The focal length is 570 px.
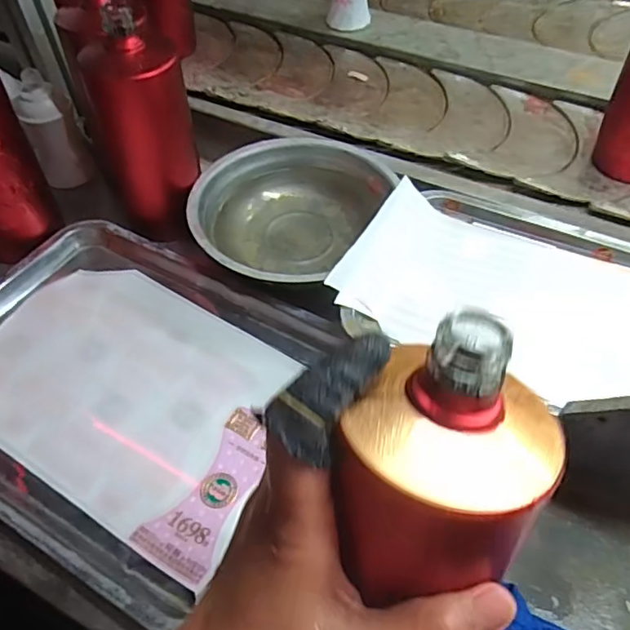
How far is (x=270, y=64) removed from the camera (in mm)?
748

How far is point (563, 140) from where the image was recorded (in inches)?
25.03

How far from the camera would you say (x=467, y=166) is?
1.961 feet

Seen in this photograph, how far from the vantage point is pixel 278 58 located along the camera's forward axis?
75.9cm

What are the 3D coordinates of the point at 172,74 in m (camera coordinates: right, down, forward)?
(-0.124, -0.210, 0.497)

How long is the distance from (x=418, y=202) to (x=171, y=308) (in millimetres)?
243

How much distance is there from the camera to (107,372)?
0.485 metres

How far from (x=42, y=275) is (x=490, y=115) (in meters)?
0.522

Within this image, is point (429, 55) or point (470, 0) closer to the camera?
point (429, 55)

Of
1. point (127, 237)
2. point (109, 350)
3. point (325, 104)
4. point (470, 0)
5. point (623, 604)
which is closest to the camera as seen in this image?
point (623, 604)

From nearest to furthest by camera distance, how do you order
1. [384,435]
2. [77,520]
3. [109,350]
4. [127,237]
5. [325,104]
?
1. [384,435]
2. [77,520]
3. [109,350]
4. [127,237]
5. [325,104]

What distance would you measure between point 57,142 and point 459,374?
0.557 m

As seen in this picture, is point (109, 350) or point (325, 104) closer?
point (109, 350)

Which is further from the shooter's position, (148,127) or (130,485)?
(148,127)

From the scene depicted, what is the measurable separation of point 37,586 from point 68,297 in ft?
0.840

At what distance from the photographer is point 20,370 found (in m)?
0.490

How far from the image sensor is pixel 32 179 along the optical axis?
1.739 feet

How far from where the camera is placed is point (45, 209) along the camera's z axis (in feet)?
1.811

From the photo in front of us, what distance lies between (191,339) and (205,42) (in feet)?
1.600

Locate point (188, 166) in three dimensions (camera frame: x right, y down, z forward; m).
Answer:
(-0.123, -0.146, 0.557)

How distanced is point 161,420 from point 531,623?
292 millimetres

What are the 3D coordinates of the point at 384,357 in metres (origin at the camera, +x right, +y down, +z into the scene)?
(0.025, 0.015, 0.202)

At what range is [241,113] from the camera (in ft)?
2.166
